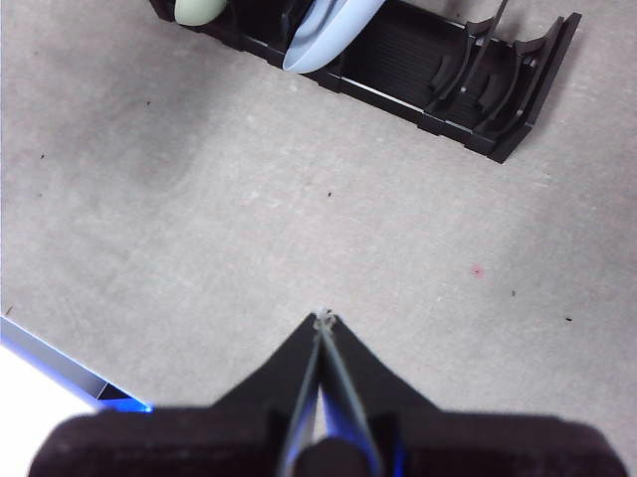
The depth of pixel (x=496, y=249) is 17 inches.
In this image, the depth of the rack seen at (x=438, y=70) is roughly 18 inches.
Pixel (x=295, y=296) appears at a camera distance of 17 inches.
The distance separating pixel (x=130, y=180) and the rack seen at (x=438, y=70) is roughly 13 inches.
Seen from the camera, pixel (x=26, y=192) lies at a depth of 18 inches.
